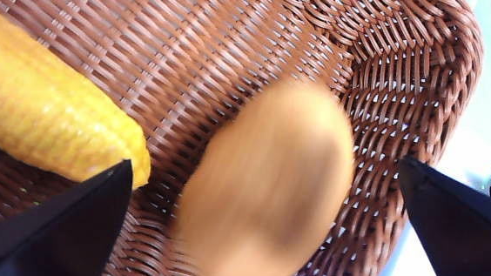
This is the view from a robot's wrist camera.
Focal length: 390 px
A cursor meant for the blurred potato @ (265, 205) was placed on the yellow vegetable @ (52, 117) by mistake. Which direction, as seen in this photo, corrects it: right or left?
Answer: Right.
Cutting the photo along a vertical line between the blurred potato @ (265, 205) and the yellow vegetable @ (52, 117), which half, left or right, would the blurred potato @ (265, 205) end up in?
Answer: Right.
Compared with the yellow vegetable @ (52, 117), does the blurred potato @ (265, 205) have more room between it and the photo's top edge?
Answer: Yes.
